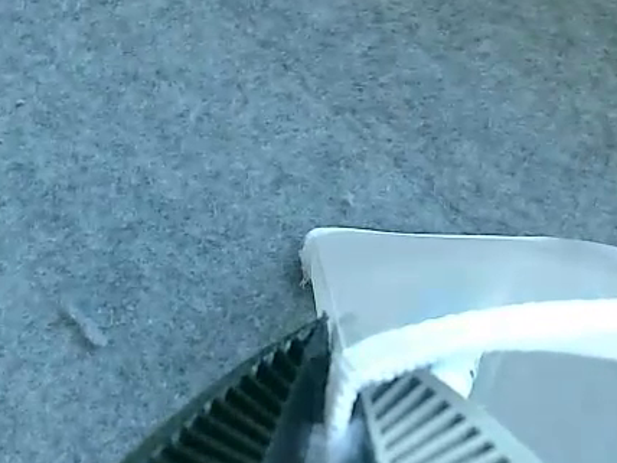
- the surface at (x=170, y=387) z distance from camera: 29.0 centimeters
- line length the surface at (x=238, y=292) to the surface at (x=512, y=186): 14.1 centimeters
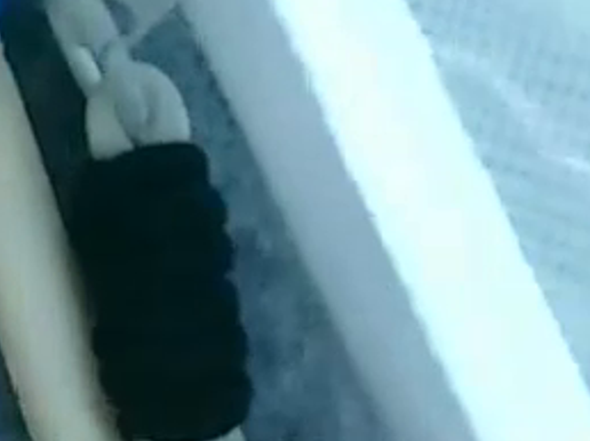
- the surface at (x=531, y=355) z distance from camera: 9.7 centimeters
- line length the surface at (x=225, y=378) to the surface at (x=531, y=355): 3.7 centimeters
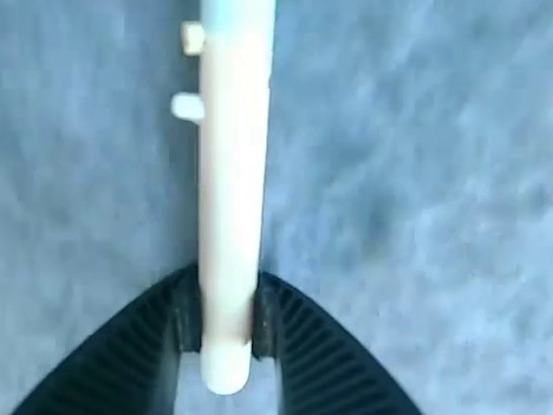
- the surface at (x=57, y=237) z distance from camera: 11.3 centimeters
- line length the surface at (x=474, y=70) to the surface at (x=90, y=318): 9.9 centimeters
